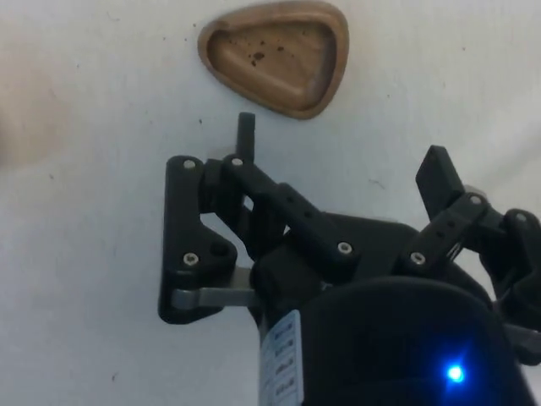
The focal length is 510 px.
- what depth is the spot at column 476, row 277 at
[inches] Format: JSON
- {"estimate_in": 19}
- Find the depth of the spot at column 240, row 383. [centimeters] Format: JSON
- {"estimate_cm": 56}
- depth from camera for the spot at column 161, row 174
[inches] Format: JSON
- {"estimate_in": 16}
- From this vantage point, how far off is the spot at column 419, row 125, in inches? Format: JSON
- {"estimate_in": 15}
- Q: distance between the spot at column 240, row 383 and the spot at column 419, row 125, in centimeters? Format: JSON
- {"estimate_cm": 34}
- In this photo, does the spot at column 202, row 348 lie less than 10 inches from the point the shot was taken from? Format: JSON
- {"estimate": false}
